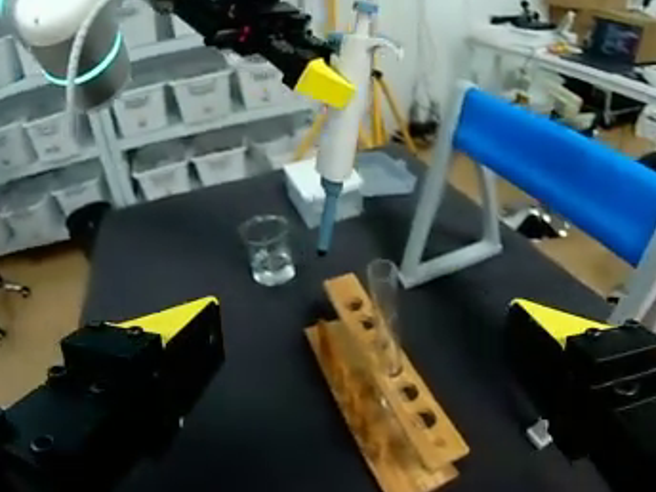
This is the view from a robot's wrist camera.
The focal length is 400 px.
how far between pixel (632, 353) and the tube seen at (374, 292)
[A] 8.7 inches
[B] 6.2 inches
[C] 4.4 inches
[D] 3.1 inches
A

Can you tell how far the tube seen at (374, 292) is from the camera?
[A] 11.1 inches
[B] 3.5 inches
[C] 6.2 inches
A

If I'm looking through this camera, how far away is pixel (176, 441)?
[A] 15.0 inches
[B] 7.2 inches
A

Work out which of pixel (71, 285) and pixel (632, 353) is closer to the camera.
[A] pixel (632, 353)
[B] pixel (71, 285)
A

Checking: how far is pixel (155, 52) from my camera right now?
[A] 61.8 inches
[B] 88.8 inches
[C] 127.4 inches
A

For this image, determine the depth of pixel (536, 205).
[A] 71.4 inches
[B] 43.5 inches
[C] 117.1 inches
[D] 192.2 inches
A

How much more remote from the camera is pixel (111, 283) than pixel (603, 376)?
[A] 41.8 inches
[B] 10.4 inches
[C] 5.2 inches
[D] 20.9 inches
D

